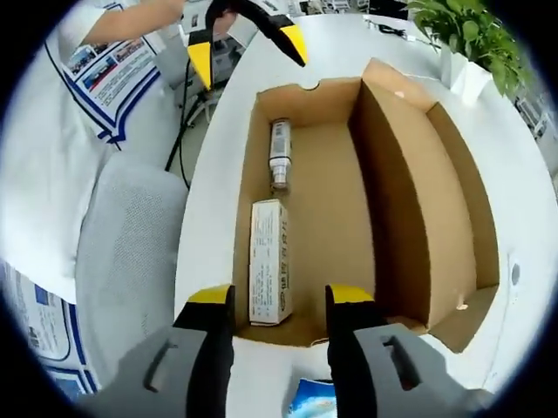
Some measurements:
### Say the depth of the point at (373, 111).
(A) 3.7 in (B) 7.2 in (C) 2.6 in (D) 5.1 in
B

### Say the depth of the point at (391, 140).
(A) 3.0 in (B) 12.2 in (C) 6.1 in
C

### Say the depth of the point at (299, 91).
(A) 14.7 in (B) 42.7 in (C) 8.7 in (D) 25.1 in
C

### Say the depth of the point at (265, 294).
(A) 3.3 in (B) 5.8 in
B

### Say the depth of the point at (245, 56).
(A) 21.1 in (B) 9.9 in
A

### Say the depth of the point at (333, 63).
(A) 14.5 in (B) 29.4 in
A

### please estimate depth for the point at (150, 263)
(A) 19.7 in (B) 9.5 in
B

